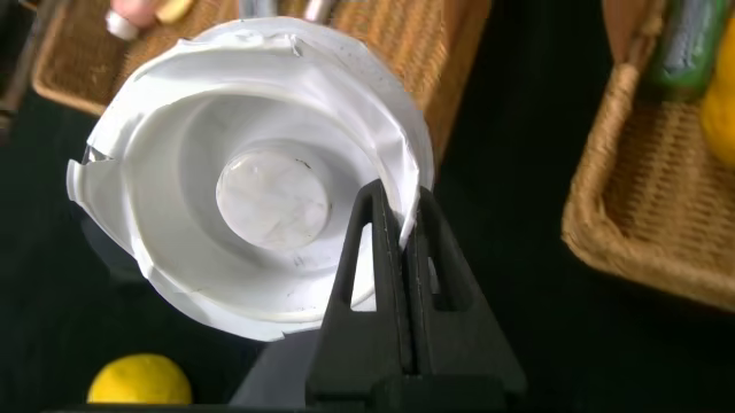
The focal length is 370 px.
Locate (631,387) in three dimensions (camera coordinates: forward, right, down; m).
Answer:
(0.199, 0.144, 0.096)

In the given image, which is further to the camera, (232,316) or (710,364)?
(710,364)

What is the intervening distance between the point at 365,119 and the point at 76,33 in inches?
16.68

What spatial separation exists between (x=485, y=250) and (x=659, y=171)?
106 mm

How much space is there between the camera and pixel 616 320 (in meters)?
0.207

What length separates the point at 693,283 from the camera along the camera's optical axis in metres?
0.146

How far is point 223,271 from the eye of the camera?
0.466ft

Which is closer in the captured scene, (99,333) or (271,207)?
(271,207)

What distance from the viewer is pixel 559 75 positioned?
242 millimetres

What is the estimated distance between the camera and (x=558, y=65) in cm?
24.3

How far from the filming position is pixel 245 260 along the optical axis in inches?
5.80

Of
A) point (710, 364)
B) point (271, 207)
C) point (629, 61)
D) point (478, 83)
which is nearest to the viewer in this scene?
point (271, 207)

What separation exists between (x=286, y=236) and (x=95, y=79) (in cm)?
39.6

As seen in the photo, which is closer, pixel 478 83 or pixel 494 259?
pixel 494 259

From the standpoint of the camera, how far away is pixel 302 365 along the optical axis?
0.271 m

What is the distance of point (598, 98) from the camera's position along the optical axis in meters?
0.231

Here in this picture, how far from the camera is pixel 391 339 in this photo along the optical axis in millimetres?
72

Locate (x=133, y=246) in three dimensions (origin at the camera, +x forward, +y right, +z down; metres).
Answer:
(0.130, -0.081, 0.013)

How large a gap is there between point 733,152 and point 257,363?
0.313 meters

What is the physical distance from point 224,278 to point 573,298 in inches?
7.58

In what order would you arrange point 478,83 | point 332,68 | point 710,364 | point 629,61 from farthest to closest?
1. point 478,83
2. point 710,364
3. point 629,61
4. point 332,68

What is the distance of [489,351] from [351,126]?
0.067 m

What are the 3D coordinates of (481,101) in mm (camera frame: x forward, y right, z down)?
(259, 81, -76)
